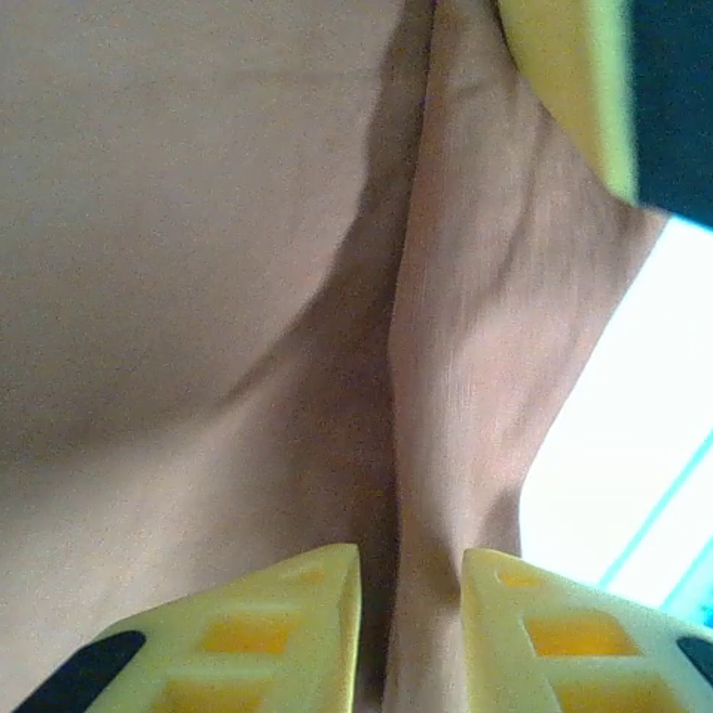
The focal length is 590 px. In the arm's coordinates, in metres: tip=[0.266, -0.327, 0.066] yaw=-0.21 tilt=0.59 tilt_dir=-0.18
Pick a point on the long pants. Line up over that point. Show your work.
Long pants: at (449, 372)
Where the gripper would land: (305, 450)
Gap right in the picture ~ 0.032 m
Gap up in the picture ~ 0.013 m
Picture right, in the arm's axes = (cos(yaw), sin(yaw)) = (cos(-0.21), sin(-0.21)) = (0.978, -0.208)
Picture up, in the arm's axes = (-sin(yaw), cos(yaw)) = (0.208, 0.978)
Move = gap right * picture right + gap up * picture up = 0.032 * (0.978, -0.208) + 0.013 * (0.208, 0.978) = (0.034, 0.006) m
New position = tip + move = (0.266, -0.327) + (0.034, 0.006) = (0.300, -0.321) m
Length of the move = sqrt(0.034**2 + 0.006**2) = 0.035 m
Already lined up (within 0.02 m)? 0.035 >= 0.02, so no
